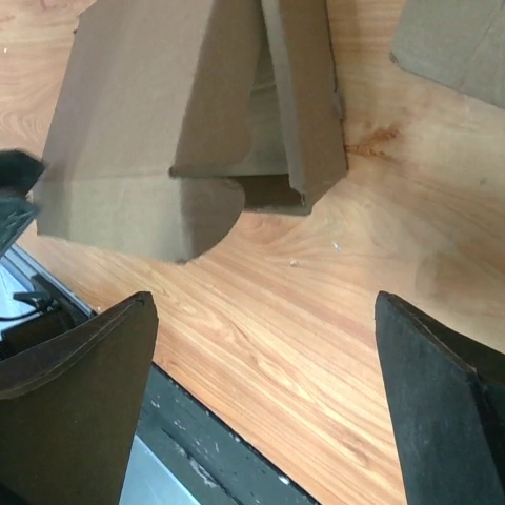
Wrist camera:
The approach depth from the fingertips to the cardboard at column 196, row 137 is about 2 cm.
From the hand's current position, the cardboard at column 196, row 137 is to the left.
